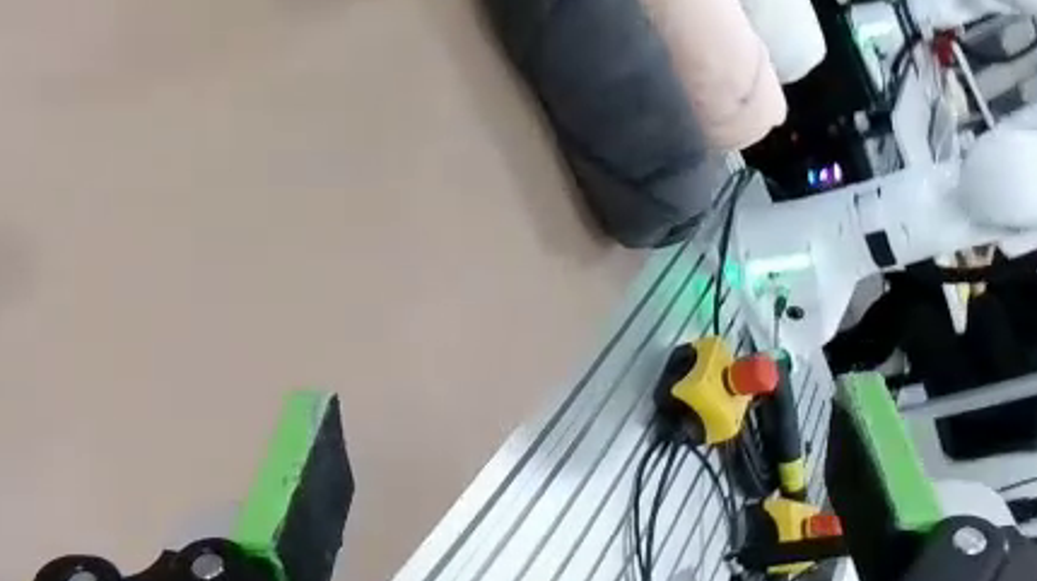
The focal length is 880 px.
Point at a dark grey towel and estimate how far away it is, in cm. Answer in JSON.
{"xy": [567, 18], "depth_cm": 46.7}
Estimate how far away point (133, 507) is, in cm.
23.8
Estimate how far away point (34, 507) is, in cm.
21.0
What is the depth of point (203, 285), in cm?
29.0
